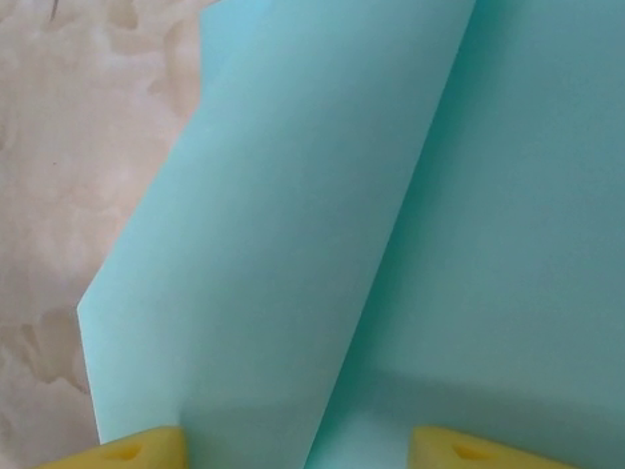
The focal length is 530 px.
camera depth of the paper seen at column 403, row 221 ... 9.5 cm.
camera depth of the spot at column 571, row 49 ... 7.8 cm.
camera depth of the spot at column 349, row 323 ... 9.7 cm.
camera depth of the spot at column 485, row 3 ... 8.5 cm.
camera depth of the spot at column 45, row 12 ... 16.1 cm.
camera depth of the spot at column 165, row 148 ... 13.1 cm.
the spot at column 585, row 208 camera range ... 7.8 cm.
